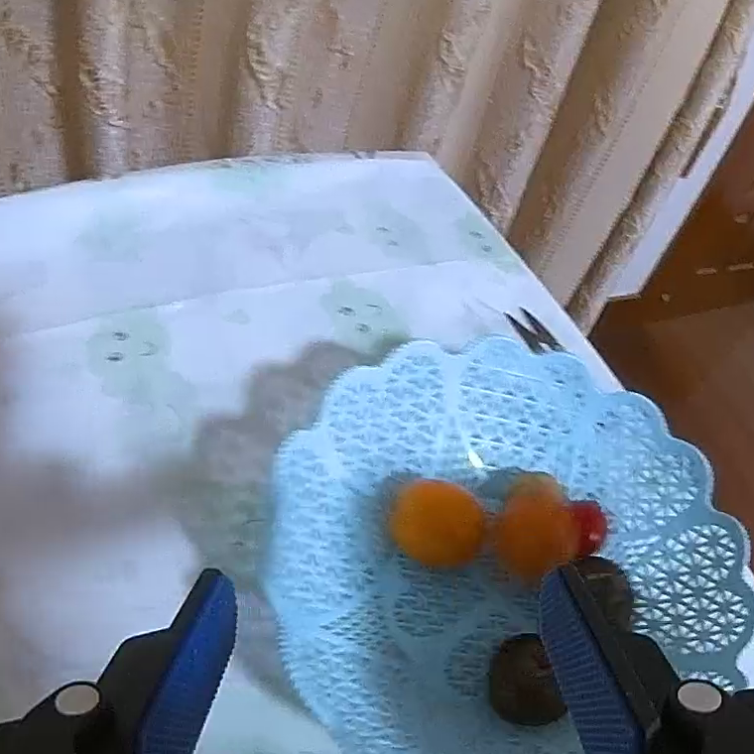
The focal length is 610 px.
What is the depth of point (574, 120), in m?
0.754
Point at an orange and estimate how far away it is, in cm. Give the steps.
Pixel: (435, 520)
Endpoints: (389, 514), (485, 533)
Span in the image = sqrt((485 - 389)**2 + (533 - 514)**2) = 98 px
Actual span ~ 4.1 cm
Distance = focal length * actual span / span in the image = 610 * 4.1 / 98 = 25.5 cm
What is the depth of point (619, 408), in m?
0.289
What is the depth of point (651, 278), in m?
1.481
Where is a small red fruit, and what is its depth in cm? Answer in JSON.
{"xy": [589, 516], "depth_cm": 27.1}
